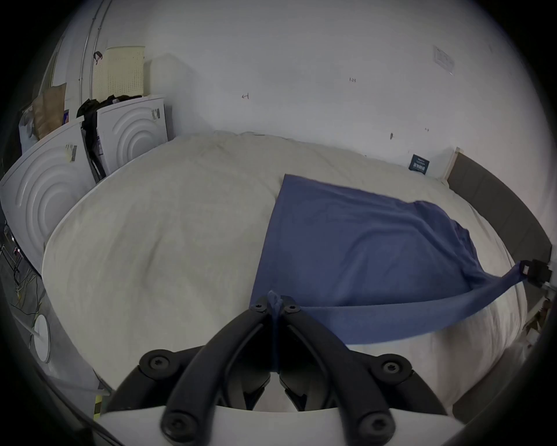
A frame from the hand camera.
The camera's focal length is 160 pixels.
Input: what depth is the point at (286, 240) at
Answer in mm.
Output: I'd estimate 272 mm.
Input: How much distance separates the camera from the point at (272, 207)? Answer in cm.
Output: Its depth is about 33.6 cm.
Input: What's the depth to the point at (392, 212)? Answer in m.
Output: Its depth is about 0.349 m.
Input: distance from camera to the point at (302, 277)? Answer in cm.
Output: Estimated at 22.3 cm.
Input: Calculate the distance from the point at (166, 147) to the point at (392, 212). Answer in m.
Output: Around 0.962 m, point to point.
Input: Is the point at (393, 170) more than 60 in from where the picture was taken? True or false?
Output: false
